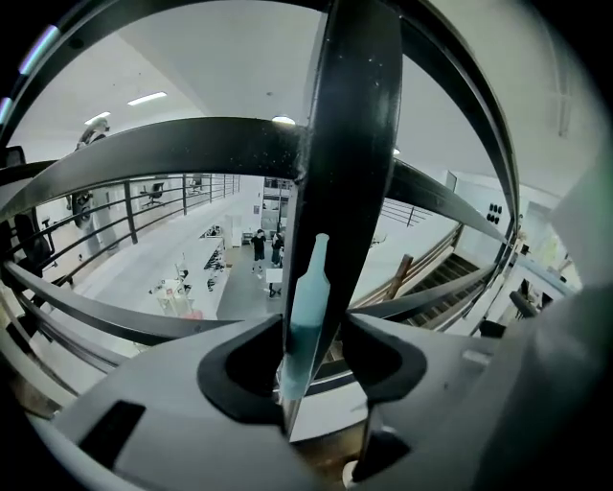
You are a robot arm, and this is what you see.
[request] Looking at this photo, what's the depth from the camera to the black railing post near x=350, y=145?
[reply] 6.8 centimeters
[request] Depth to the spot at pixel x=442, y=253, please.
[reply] 281.4 centimeters
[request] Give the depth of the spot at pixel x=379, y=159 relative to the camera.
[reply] 7.6 centimeters
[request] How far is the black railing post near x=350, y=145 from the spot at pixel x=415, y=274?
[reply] 352.5 centimeters
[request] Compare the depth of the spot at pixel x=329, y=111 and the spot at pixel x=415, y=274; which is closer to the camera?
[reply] The spot at pixel x=329, y=111
